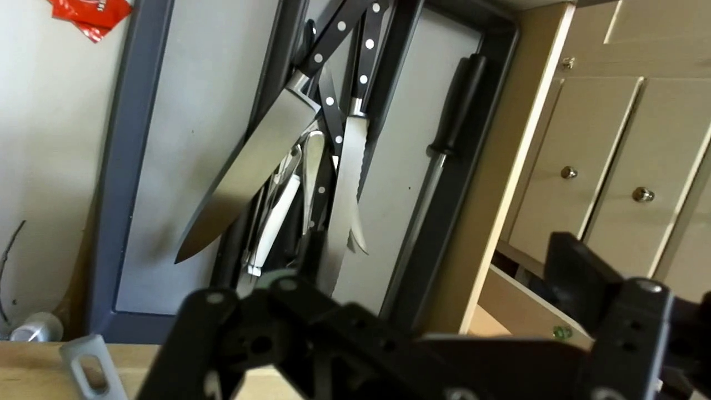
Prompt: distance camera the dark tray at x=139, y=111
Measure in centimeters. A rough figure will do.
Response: Around 36 centimeters

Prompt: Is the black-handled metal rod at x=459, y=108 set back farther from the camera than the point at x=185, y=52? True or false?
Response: True

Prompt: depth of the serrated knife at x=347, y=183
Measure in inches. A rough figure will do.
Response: Around 17 inches

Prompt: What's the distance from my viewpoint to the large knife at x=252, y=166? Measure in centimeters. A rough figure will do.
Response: Around 40 centimeters

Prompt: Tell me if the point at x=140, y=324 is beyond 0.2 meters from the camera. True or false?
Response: True

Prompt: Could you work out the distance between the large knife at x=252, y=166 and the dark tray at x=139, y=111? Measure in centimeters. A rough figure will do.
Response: Around 11 centimeters

